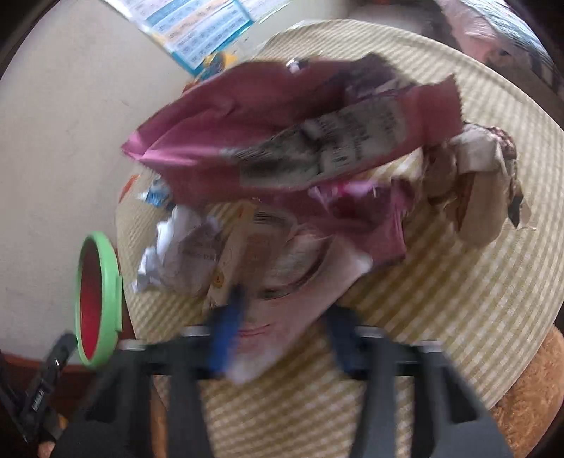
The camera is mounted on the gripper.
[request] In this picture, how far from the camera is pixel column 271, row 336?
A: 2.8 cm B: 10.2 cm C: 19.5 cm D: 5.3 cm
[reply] B
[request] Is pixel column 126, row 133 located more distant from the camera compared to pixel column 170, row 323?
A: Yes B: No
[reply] A
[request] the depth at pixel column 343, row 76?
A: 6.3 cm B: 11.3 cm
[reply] A
